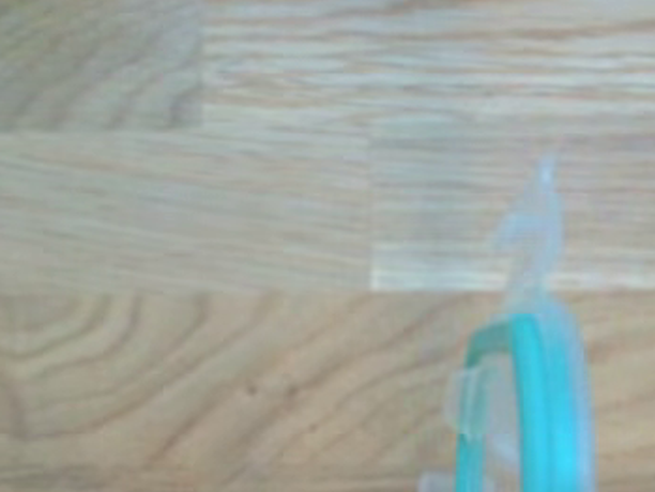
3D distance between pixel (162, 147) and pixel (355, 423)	10.1 cm.
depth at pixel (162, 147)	33.8 cm.
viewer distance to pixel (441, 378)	31.7 cm.
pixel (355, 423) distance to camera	31.7 cm.
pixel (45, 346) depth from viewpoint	32.9 cm.
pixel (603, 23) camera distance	33.4 cm.
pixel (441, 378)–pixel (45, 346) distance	11.6 cm.
